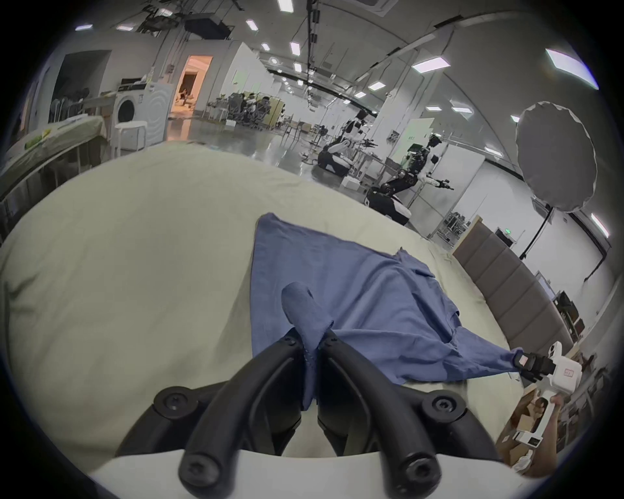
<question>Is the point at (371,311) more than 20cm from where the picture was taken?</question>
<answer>yes</answer>
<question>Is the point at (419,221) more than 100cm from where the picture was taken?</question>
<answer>yes</answer>
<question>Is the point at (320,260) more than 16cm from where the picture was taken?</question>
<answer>yes</answer>
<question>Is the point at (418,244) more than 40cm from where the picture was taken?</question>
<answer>yes</answer>
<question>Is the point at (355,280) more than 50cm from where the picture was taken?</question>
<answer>no</answer>
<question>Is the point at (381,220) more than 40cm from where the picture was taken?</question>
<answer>yes</answer>
